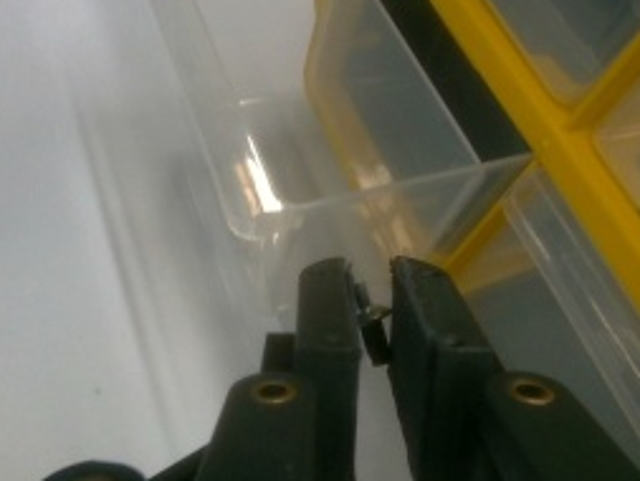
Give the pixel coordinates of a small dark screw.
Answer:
[365, 320]

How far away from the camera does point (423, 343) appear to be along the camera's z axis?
0.257 feet

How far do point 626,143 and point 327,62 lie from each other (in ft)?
0.466

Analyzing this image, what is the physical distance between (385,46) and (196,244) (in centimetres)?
11.6

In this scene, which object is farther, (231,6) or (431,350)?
(231,6)

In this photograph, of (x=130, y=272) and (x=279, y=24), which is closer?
(x=130, y=272)

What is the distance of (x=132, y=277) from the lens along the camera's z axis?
0.233 meters

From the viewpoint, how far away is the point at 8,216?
0.237m

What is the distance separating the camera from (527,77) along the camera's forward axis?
0.563 feet

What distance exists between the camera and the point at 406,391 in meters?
0.086

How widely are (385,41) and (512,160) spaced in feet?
0.228

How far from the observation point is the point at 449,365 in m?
0.074

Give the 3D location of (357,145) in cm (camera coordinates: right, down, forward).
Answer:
(1.7, -4.3, 25.2)

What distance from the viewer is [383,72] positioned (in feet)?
0.699

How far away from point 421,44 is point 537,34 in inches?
2.27

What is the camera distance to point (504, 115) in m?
0.181

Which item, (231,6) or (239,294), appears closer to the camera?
(239,294)

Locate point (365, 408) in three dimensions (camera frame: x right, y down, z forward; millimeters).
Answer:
(19, 70, 226)
